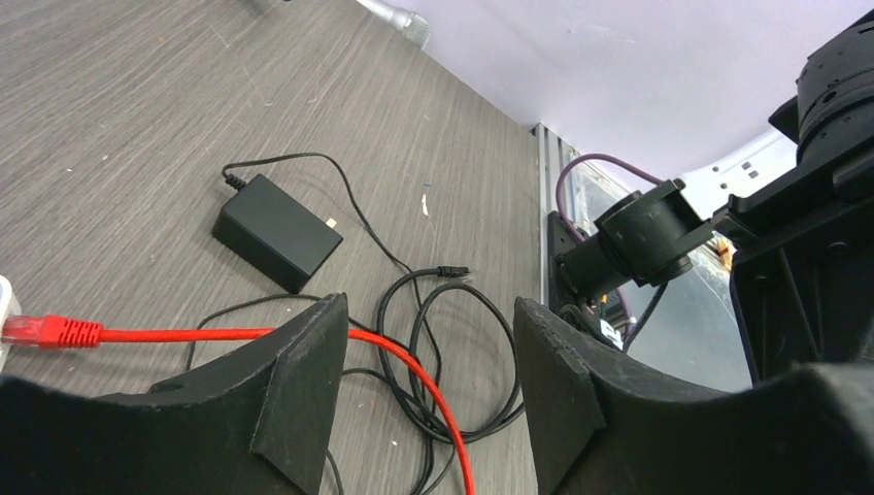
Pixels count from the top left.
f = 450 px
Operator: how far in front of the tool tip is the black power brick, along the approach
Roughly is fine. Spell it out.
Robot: Eleven centimetres.
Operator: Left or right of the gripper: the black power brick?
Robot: Left.
